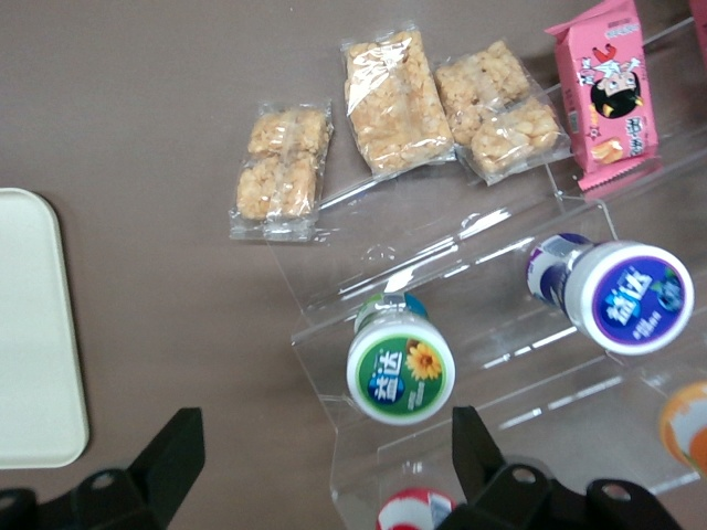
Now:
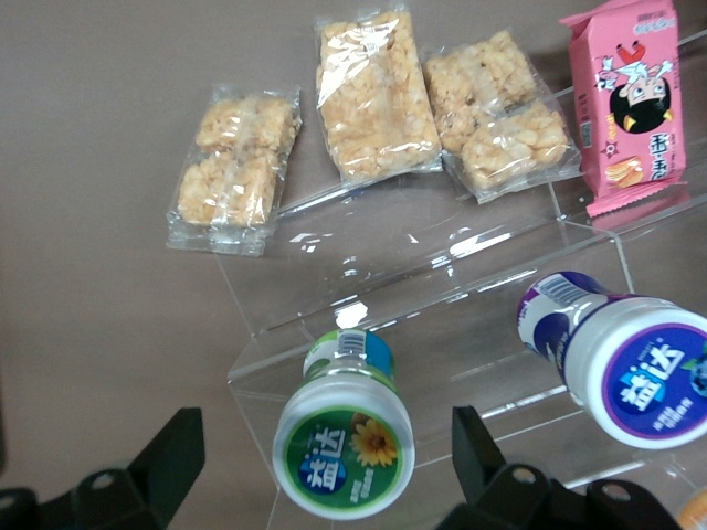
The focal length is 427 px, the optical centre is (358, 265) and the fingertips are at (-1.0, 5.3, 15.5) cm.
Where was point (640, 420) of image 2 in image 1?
[623, 331]
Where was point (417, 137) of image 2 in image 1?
[433, 134]
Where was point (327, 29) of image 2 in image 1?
[352, 49]
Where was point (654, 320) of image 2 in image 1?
[627, 254]
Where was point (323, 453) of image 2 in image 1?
[386, 371]
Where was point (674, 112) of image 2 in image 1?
[644, 98]
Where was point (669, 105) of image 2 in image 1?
[640, 93]
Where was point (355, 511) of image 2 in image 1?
[411, 417]
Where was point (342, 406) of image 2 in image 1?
[397, 335]
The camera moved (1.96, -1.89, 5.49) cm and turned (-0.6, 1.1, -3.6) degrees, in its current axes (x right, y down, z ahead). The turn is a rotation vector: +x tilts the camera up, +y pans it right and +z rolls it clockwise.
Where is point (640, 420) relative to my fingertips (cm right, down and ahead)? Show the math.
Same point in image 1: (623, 331)
Lens distortion: small
Without the rotation = (623, 331) rotated by (0.6, -1.1, 3.6) degrees = (607, 342)
Parallax in y = 342 - 420 = -78 px
Pixels from centre = 342 - 265 = 77 px
Depth = (focal length * move down - pixels from centre * move ahead) / parallax = (427 * (-1.89) - 77 * 5.49) / (-78) = (-807.03 - 422.73) / (-78) = -1229.76 / (-78) = 15.8 cm
Right of the camera ≈ 10.6 cm
Down from the camera ≈ 5.8 cm
From the fingertips = (right, down, depth) - fingertips = (10.6, 5.8, 15.8) - (-1.0, 5.3, 15.5) = (11.6, 0.5, 0.3) cm
Between the fingers? no
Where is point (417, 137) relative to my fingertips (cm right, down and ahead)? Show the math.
Same point in image 1: (433, 134)
Lens distortion: small
Without the rotation = (433, 134) rotated by (0.6, -1.1, 3.6) degrees = (433, 134)
Parallax in x = 433 - 417 = 16 px
Pixels from centre = 433 - 358 = 75 px
Depth = (focal length * move right - pixels from centre * move ahead) / parallax = (427 * 1.96 - 75 * 5.49) / 16 = (836.92 - 411.75) / 16 = 425.17 / 16 = 26.6 cm
Right of the camera = (x - centre x) * depth / focal length = (417 - 358) * 26.6 / 427 = 3.7 cm
Down from the camera = (y - centre y) * depth / focal length = (137 - 265) * 26.6 / 427 = -8.0 cm
From the fingertips = (right, down, depth) - fingertips = (3.7, -8.0, 26.6) - (-1.0, 5.3, 15.5) = (4.7, -13.3, 11.1) cm
Between the fingers? no
